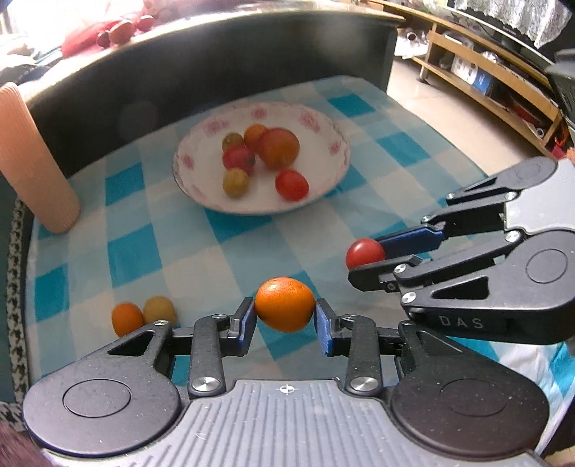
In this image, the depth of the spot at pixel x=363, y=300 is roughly 20.7 cm.
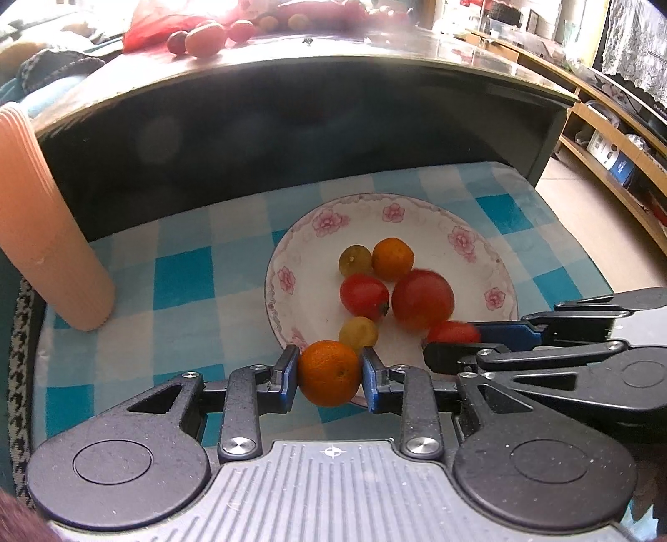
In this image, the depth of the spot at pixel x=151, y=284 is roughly 23.7 cm.
